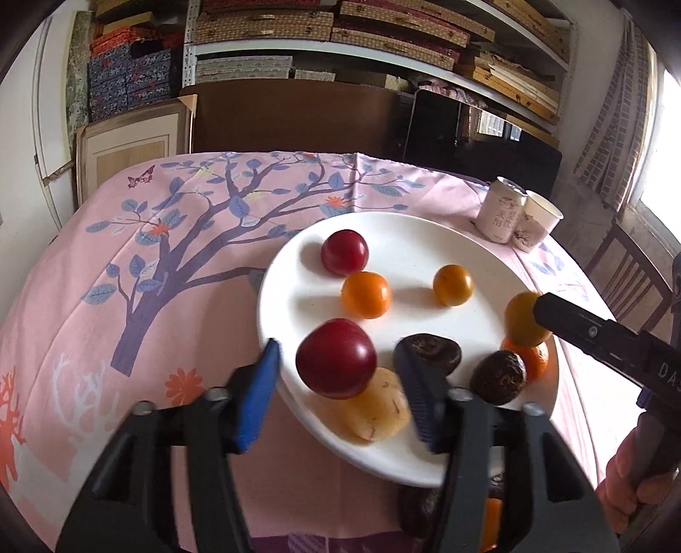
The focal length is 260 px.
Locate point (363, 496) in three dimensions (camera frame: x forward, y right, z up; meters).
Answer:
(0.112, 0.015, -0.125)

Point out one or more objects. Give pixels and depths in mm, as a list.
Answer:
- white plate (396, 237): 267 mm
- red plum (336, 357): 96 mm
- pale yellow fruit (375, 415): 117 mm

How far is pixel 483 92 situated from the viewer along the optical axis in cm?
83.8

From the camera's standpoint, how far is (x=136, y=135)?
2.292 ft

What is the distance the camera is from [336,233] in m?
0.214

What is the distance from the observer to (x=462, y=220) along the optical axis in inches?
14.51

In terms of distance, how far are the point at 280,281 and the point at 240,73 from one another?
1.042 m

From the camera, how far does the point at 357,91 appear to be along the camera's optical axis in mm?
818

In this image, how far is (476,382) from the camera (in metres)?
0.148

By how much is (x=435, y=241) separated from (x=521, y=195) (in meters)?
0.173

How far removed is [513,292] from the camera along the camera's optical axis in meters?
0.228

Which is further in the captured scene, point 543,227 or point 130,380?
point 543,227

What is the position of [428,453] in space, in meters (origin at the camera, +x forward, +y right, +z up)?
(0.123, 0.054, -0.103)

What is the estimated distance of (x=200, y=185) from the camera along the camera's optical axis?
0.327m

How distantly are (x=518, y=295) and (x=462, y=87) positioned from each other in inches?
49.63

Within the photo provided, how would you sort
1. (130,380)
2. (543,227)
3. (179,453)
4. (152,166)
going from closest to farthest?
(179,453) < (130,380) < (543,227) < (152,166)

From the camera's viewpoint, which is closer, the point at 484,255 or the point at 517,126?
the point at 484,255

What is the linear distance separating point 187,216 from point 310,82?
0.845 meters
